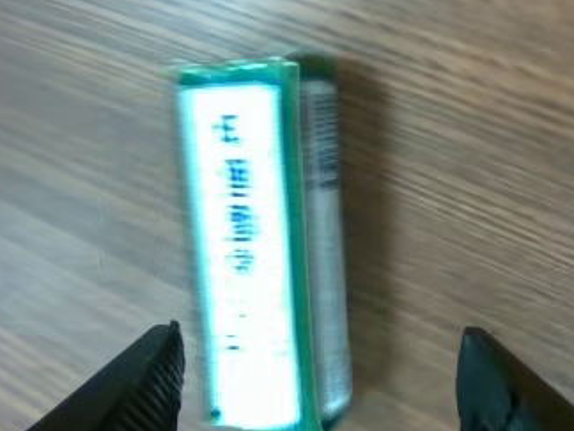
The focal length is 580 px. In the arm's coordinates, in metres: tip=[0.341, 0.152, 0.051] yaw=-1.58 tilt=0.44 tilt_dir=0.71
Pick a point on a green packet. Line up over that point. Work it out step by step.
Green packet: at (259, 160)
Going straight down, the gripper lands at: (390, 247)
Error right in the image ≈ -0.024 m
Error up in the image ≈ 0.027 m
Image right, in the arm's axes = (cos(yaw), sin(yaw)) = (cos(-1.58), sin(-1.58)) = (-0.009, -1.000)
Image up, in the arm's axes = (-sin(yaw), cos(yaw)) = (1.000, -0.009)
Move = error right × image right + error up × image up = -0.024 × (-0.009, -1.000) + 0.027 × (1.000, -0.009) = (0.027, 0.024) m
New position = tip + move = (0.341, 0.152) + (0.027, 0.024) = (0.368, 0.176) m
Distance to move = √(0.027² + 0.024²) = 0.036 m
Lined up before moving (within 0.02 m)? 0.036 ≥ 0.02, so no
